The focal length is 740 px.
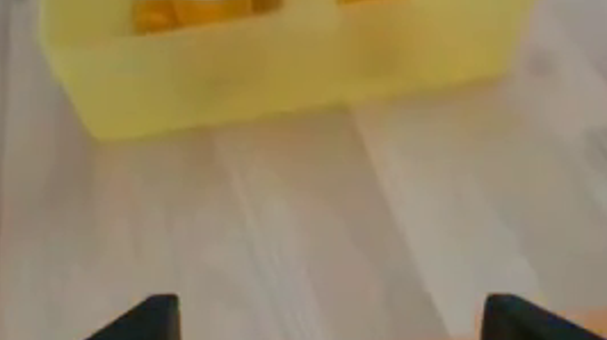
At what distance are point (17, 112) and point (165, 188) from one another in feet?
0.359

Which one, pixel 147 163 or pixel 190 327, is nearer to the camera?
pixel 190 327

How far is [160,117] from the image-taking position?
1.251 ft

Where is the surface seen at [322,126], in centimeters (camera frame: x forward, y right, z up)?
(39.5, 0.9, 2.3)

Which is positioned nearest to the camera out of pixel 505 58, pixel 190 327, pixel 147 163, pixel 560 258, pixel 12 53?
pixel 190 327

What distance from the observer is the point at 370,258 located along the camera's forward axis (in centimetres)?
33.5

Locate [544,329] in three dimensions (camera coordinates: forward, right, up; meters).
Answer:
(0.092, 0.029, -0.020)

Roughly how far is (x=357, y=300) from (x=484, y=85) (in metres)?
0.159

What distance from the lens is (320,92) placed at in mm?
395

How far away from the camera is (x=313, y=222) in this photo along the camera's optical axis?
1.151 feet

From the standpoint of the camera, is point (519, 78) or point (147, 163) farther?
point (519, 78)

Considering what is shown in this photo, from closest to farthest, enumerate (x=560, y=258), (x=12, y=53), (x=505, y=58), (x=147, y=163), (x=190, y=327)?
(x=190, y=327), (x=560, y=258), (x=147, y=163), (x=505, y=58), (x=12, y=53)

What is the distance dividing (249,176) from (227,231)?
3.6 centimetres

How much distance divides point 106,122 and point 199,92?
0.168ft

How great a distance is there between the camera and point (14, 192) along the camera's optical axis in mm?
366

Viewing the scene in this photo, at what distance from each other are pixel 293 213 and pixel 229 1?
4.46 inches

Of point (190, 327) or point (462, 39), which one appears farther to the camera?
point (462, 39)

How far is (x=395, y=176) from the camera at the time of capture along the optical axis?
370 mm

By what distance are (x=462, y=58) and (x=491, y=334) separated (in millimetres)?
310

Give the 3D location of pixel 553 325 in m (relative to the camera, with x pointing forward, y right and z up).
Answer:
(0.094, 0.031, -0.020)

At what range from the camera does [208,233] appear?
13.66 inches

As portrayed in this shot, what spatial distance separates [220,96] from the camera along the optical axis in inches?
14.94

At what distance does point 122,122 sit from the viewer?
0.379 meters
